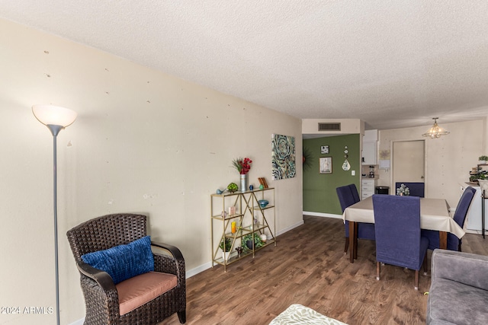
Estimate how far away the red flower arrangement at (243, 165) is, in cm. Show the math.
Edge pixels: (232, 162), (252, 162)
Real size ≈ 30.4 cm
Size in pixels = 252 − 232 = 20 px
Focal length ≈ 240 px
Depth = focal length × real size ÷ size in pixels = 240 × 30.4 ÷ 20 = 364.8 cm
